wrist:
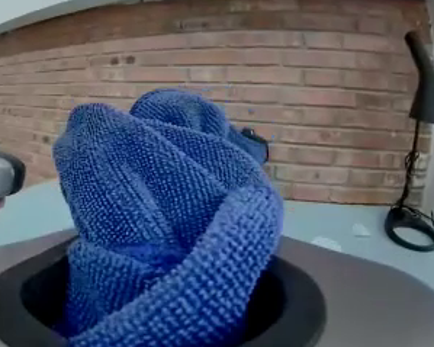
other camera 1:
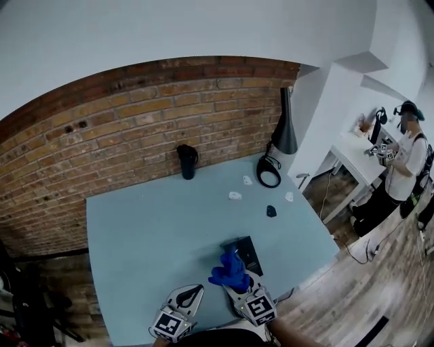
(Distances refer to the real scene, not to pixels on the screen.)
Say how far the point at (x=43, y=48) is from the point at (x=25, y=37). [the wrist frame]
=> 19.5 cm.
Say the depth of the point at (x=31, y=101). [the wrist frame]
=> 79.5 cm.
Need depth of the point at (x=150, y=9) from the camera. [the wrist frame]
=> 61.7 cm.
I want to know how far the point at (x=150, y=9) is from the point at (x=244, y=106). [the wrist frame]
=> 49.5 cm.
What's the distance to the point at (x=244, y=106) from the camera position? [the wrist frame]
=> 68.0 cm.
